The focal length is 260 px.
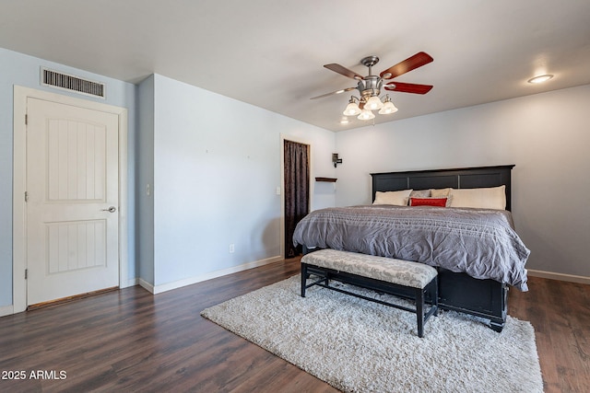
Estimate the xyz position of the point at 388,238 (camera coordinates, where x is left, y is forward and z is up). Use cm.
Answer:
(-90, 249, -41)

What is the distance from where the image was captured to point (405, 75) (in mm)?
2867

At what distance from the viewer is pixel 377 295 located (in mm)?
2729

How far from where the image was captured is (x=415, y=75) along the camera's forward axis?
2877 mm

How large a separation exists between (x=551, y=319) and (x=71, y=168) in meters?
4.83

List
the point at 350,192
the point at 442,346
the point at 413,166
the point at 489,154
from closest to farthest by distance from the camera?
the point at 442,346, the point at 489,154, the point at 413,166, the point at 350,192

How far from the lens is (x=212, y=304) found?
260 centimetres

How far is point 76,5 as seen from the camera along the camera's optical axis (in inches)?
72.2

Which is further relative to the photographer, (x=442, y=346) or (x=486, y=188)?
(x=486, y=188)

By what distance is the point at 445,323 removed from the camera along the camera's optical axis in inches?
85.1

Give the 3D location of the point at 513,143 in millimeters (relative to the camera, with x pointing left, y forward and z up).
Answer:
(-3096, 3652, 756)

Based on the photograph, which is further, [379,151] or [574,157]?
[379,151]

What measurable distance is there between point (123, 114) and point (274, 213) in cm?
246

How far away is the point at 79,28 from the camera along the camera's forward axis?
2.08m

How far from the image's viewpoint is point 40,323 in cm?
222

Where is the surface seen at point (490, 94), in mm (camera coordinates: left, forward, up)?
(-2642, 3484, 1380)

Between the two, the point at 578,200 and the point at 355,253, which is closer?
the point at 355,253

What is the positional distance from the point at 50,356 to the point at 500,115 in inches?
218

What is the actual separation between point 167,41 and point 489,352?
3.48 metres

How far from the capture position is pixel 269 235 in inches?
166

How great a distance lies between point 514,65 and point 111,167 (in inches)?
180

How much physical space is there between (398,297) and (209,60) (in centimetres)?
310

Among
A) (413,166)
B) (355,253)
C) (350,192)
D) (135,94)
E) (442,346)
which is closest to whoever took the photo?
(442,346)
